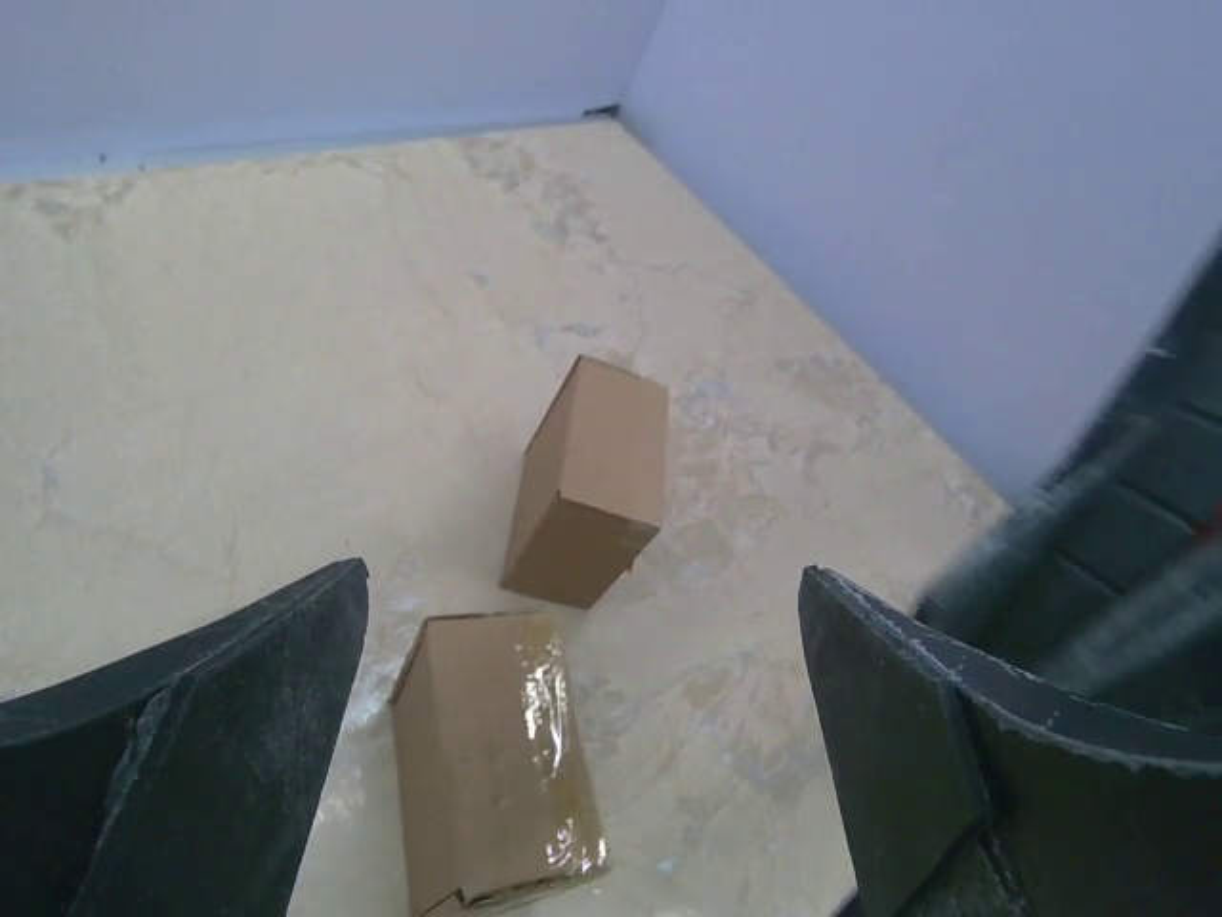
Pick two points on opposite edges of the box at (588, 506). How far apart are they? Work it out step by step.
Real size: about 14.9 cm
Edges: (570, 605), (616, 367)
Size in pixels = sqrt((616 - 570)^2 + (605 - 367)^2) = 242 px
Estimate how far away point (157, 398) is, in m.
0.438
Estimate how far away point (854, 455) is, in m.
0.680
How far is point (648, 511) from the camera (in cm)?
40.4
